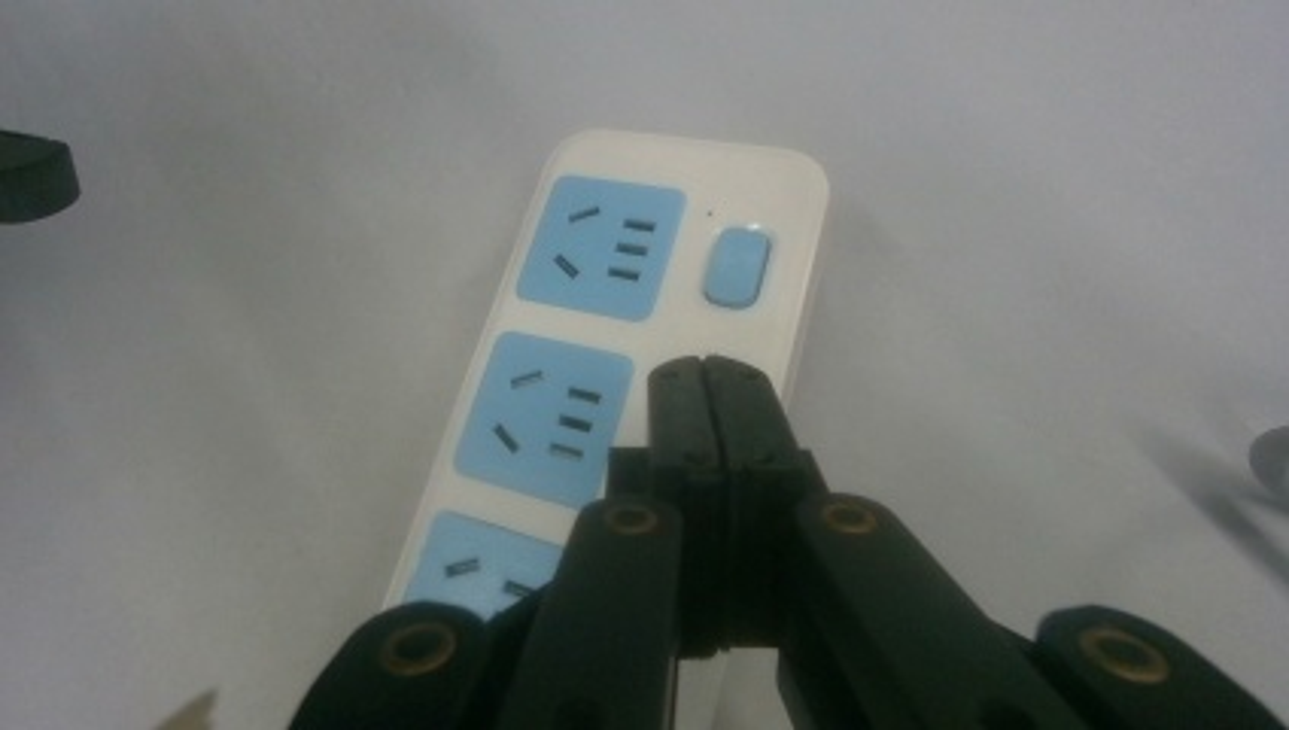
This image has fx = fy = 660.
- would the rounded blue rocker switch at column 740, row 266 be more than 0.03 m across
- no
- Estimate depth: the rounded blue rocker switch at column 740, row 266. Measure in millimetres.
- 145 mm
